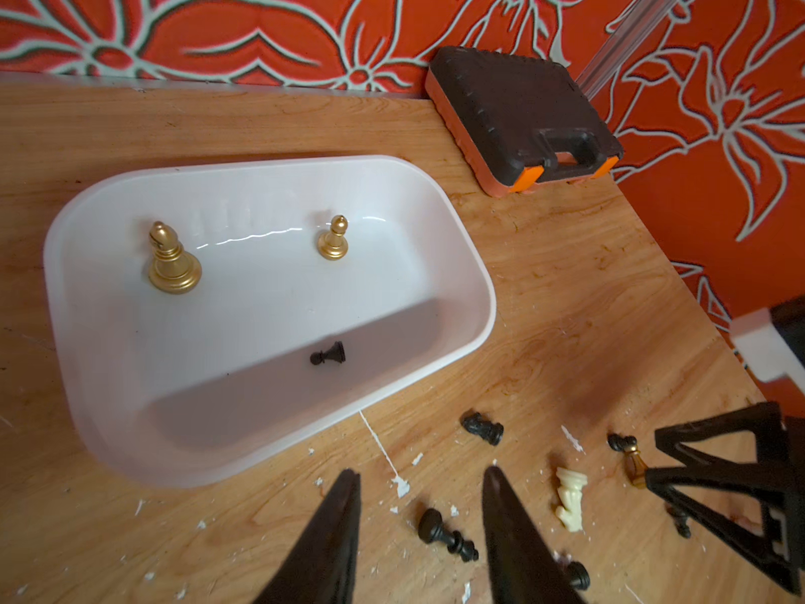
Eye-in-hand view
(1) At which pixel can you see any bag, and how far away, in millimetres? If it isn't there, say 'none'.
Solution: none
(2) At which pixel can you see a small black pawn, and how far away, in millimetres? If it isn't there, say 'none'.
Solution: <327, 354>, 248 millimeters
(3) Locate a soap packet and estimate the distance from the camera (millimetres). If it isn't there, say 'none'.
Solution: none
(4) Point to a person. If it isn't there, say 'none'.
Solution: none
